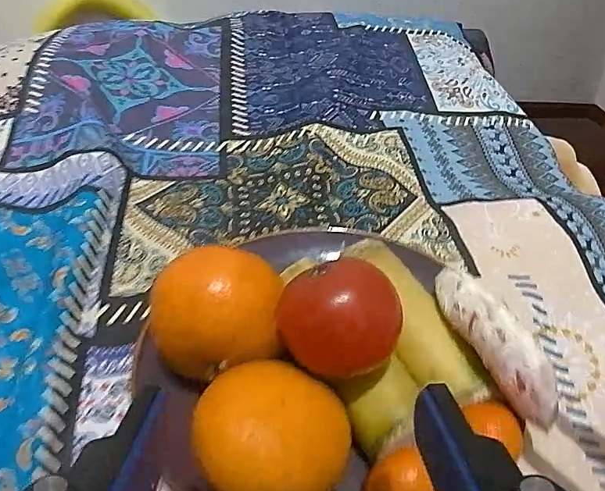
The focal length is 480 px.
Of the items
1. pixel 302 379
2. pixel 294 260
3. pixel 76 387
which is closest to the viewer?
pixel 302 379

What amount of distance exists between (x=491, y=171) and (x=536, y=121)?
5.585 feet

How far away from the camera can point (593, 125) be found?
6.308 ft

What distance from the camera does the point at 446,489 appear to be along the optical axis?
84mm

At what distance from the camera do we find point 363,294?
0.597 feet

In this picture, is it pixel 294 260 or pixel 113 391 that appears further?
pixel 294 260

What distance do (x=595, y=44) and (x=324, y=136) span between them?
1950 mm

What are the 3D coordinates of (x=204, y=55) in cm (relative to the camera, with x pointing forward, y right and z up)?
(48.4, -10.5, 20.7)

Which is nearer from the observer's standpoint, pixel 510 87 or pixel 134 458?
pixel 134 458

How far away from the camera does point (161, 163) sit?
37.4 centimetres

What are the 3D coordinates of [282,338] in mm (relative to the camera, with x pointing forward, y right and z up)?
(193, -8, -38)

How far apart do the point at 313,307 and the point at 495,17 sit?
1.653 meters

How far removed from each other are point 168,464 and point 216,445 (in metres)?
0.039

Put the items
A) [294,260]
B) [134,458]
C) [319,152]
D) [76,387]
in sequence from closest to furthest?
[134,458] < [76,387] < [294,260] < [319,152]

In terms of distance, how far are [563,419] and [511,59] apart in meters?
1.722

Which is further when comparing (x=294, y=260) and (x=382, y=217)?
(x=382, y=217)

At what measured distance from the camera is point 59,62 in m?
0.395

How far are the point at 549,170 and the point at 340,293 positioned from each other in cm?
35.6

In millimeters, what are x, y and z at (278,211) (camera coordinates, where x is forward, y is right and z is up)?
(342, -17, 24)

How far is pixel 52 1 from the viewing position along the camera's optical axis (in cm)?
97.6

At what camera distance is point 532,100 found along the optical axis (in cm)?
179.2

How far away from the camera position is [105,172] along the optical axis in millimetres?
318

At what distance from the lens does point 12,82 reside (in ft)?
1.240
